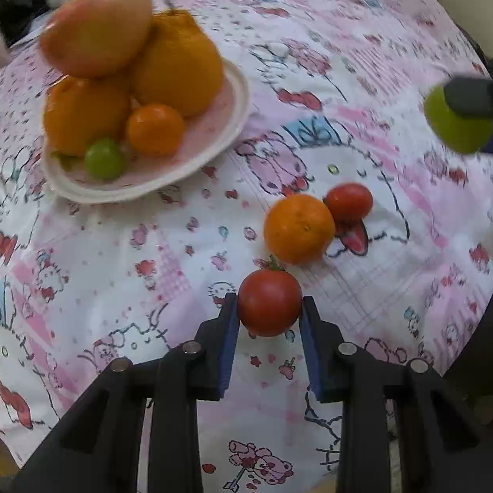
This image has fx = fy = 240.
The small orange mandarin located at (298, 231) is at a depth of 135 millimetres.
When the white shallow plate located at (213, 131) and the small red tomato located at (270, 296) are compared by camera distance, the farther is the white shallow plate.
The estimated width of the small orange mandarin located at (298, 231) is 41 millimetres.
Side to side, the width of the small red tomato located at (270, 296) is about 31 millimetres.
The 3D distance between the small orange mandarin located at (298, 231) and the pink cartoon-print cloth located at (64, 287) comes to 166 millimetres.
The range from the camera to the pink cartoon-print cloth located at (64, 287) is 124 millimetres.
